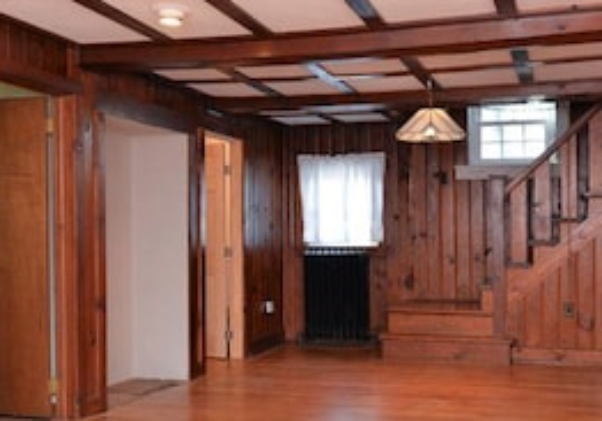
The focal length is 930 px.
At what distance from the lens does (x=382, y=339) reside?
892cm

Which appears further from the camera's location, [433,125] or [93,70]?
[433,125]

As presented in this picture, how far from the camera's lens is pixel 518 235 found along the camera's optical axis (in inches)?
344

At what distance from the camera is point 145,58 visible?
5589mm

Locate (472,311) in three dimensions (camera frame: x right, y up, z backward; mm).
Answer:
(1547, -935, -8738)

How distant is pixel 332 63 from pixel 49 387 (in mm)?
2739

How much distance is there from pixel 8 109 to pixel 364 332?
5.20 meters

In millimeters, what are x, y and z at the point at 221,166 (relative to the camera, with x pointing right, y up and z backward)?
(-741, 398, -8596)

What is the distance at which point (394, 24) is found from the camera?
5.13m

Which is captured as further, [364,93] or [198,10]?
[364,93]

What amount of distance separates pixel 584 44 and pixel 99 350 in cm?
352

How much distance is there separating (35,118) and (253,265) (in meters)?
3.77

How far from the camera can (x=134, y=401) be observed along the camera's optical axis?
20.9 ft

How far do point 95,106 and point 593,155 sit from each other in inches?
188

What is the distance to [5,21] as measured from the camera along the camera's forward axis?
4904mm

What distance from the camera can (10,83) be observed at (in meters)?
5.10

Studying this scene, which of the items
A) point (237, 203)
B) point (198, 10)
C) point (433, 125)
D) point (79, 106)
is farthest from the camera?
point (237, 203)

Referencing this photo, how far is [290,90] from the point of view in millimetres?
7338

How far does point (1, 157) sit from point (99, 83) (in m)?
0.79

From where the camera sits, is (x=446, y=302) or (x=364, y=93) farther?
(x=446, y=302)

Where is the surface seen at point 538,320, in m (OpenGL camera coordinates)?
(2.11, -1.00, -8.64)

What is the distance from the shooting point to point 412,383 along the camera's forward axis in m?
7.31

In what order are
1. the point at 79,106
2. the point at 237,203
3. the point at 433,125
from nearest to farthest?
the point at 79,106, the point at 433,125, the point at 237,203
